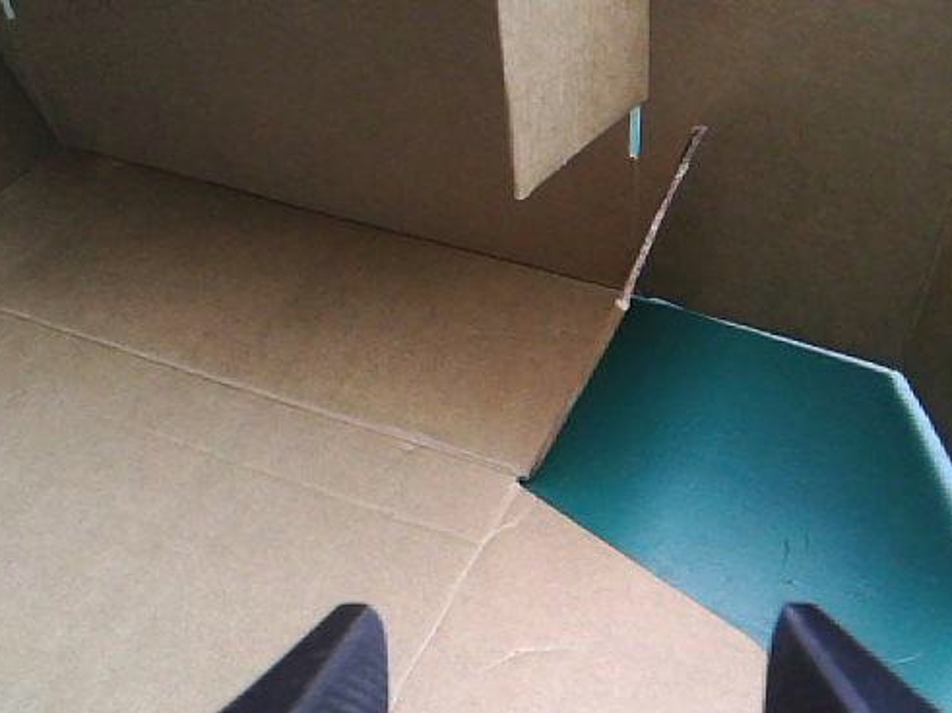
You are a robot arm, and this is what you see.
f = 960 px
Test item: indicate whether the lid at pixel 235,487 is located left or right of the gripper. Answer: left
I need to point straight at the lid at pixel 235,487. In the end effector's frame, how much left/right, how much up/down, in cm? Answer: left 10.8 cm; down 5.9 cm
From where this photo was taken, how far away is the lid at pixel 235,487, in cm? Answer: 31.5 cm
